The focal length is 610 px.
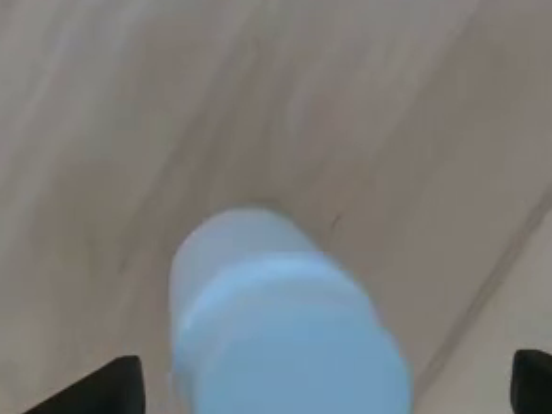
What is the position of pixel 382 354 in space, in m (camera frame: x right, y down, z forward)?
(0.017, 0.024, 0.099)

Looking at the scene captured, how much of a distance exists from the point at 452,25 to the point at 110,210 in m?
0.099

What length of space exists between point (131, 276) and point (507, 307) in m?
0.109

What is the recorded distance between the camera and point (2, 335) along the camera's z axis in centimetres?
15.4

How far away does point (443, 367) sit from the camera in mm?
180

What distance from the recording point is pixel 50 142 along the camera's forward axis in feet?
0.487

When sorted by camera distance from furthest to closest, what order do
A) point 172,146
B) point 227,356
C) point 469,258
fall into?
point 469,258 > point 172,146 > point 227,356

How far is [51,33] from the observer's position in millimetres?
145

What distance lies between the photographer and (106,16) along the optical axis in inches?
5.76

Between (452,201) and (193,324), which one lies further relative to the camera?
(452,201)

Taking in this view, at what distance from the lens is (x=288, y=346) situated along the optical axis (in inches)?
3.74

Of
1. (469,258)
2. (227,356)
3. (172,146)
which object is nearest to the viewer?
(227,356)

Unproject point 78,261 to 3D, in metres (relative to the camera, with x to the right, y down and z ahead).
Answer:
(-0.050, 0.014, 0.155)

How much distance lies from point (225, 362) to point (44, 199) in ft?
0.261

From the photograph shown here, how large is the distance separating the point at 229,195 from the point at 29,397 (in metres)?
0.076

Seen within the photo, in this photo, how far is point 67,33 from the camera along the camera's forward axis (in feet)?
0.477

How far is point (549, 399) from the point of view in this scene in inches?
3.65

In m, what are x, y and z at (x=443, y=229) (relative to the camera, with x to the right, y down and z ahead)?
(0.047, 0.007, 0.172)

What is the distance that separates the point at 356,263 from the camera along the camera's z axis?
169 millimetres

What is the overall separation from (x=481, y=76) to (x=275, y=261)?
0.089 meters

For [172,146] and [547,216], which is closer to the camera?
[172,146]

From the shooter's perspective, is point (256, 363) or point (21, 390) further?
point (21, 390)

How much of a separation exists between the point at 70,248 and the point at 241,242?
50 millimetres
